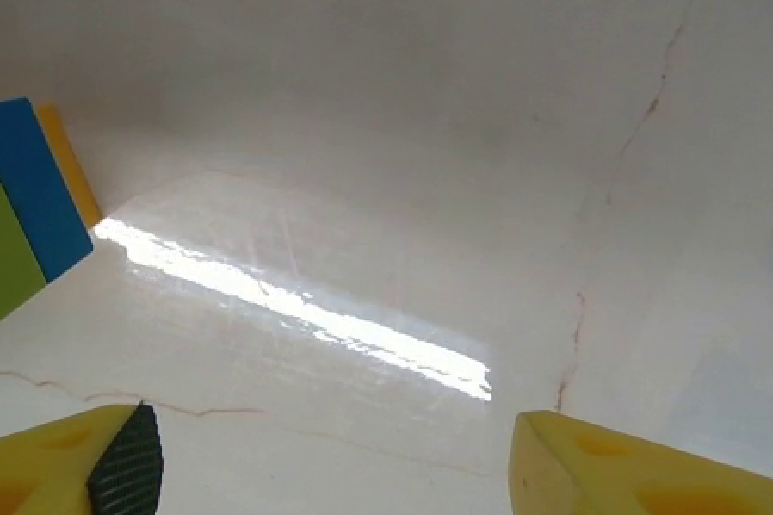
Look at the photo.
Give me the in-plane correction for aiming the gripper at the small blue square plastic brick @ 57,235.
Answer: 5.7cm left, 0.2cm up
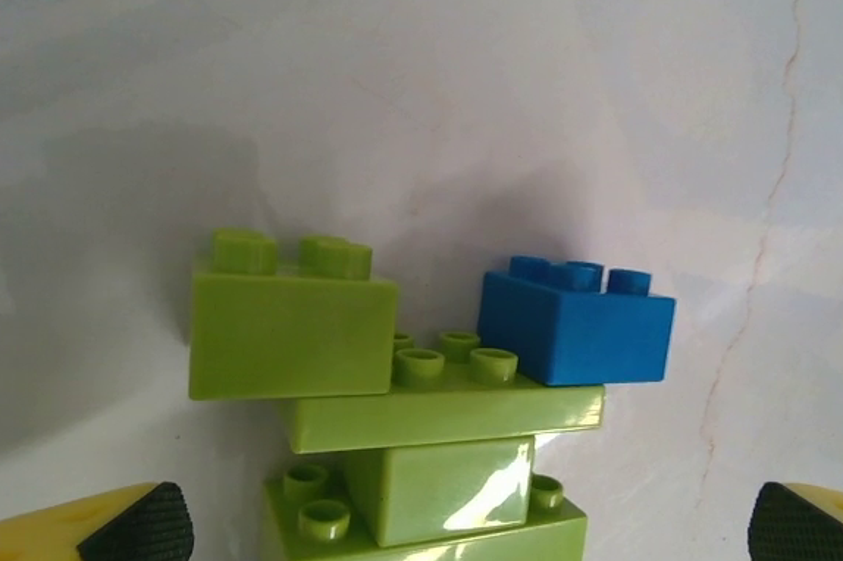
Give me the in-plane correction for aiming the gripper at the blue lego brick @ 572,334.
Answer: 2.0cm right, 1.7cm up
